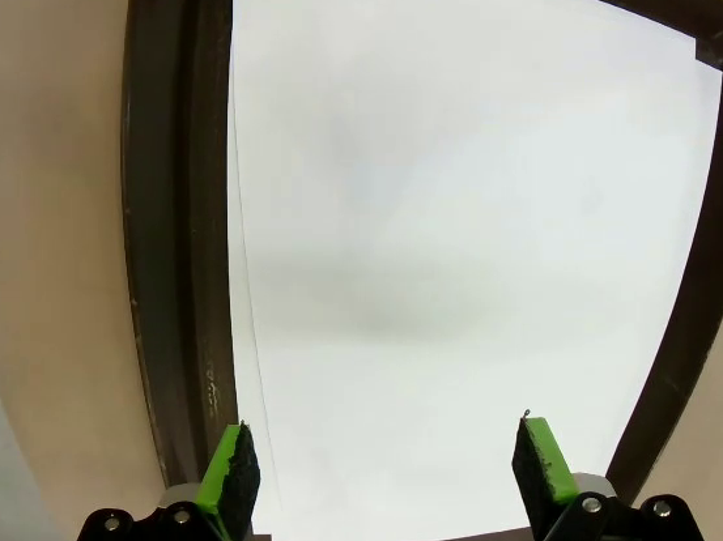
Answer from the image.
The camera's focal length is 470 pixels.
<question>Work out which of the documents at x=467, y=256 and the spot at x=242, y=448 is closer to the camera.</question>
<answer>The spot at x=242, y=448.</answer>
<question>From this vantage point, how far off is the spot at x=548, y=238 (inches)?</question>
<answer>About 7.9 inches.</answer>
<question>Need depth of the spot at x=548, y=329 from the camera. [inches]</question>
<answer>About 8.6 inches.</answer>
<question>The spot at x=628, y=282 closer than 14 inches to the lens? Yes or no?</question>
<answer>Yes.</answer>
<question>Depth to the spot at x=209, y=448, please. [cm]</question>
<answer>About 22.2 centimetres.</answer>
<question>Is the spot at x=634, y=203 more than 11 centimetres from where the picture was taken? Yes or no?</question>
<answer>Yes.</answer>
